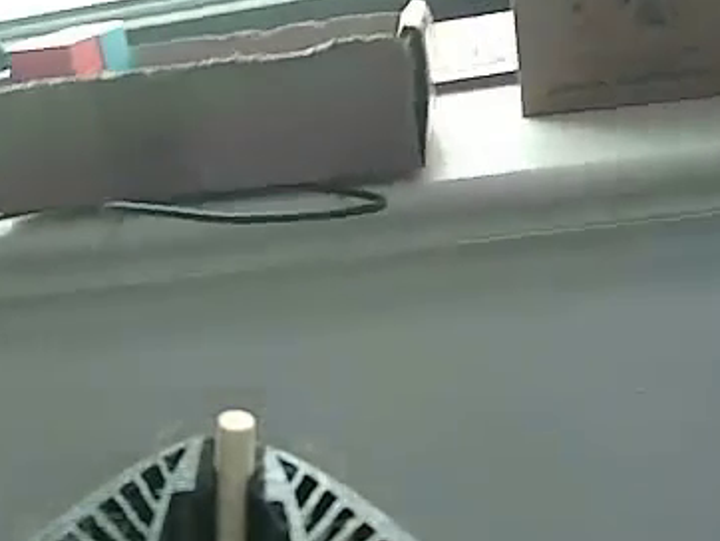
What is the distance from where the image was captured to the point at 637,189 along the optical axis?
1.087ft

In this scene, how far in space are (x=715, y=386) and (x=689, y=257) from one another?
2.47 inches

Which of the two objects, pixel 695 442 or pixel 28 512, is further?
pixel 28 512

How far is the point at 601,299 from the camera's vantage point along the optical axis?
0.374 m

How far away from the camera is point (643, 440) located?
40.2 centimetres

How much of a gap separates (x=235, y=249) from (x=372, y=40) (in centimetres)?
9.6

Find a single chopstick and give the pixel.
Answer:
[231, 442]

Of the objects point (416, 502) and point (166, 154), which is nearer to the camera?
point (166, 154)

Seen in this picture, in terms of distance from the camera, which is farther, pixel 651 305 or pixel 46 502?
pixel 46 502

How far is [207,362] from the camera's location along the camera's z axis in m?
0.397

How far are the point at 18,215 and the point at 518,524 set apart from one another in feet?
0.863

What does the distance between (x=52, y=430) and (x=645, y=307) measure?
27.1 cm

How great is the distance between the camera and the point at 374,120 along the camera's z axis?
1.055 ft

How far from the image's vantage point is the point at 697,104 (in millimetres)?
376

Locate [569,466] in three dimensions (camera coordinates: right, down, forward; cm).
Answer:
(9.4, 8.8, 40.9)

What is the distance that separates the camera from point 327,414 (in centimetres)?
40.5

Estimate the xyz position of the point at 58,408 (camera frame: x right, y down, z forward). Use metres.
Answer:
(-0.141, 0.065, 0.411)

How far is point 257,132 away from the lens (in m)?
0.327
